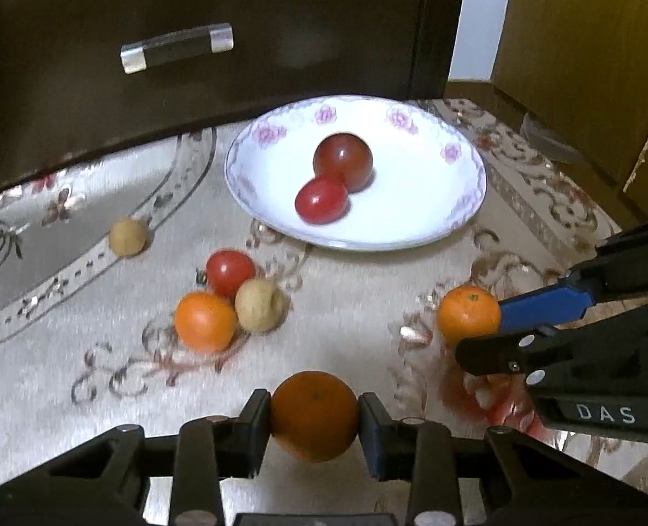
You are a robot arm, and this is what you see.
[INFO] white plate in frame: YES
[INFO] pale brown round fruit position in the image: (x=259, y=305)
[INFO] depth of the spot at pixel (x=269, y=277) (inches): 9.7
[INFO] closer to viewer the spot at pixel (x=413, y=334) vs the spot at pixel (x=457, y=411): spot at pixel (x=457, y=411)
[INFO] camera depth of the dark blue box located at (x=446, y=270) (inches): not in view
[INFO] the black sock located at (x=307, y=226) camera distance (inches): no black sock in view
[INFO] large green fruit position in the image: can't see any large green fruit
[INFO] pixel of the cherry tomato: (x=230, y=271)
